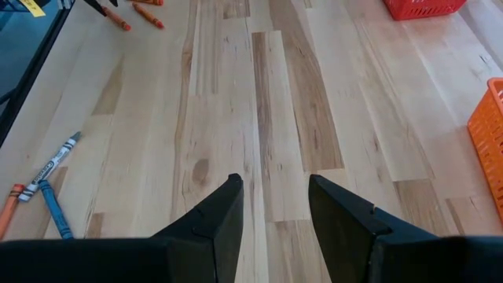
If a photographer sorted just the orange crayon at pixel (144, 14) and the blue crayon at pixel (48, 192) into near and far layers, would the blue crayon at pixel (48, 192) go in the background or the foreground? the foreground
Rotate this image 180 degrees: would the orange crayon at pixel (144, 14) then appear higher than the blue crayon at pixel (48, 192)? no
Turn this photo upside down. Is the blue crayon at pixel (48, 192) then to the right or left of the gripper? right
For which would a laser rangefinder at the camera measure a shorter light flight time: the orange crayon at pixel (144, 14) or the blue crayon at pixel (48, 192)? the blue crayon
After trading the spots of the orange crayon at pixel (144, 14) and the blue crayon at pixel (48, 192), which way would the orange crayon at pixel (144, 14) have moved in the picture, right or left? left
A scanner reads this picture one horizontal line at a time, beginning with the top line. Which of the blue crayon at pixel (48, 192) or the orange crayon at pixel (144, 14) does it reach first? the orange crayon
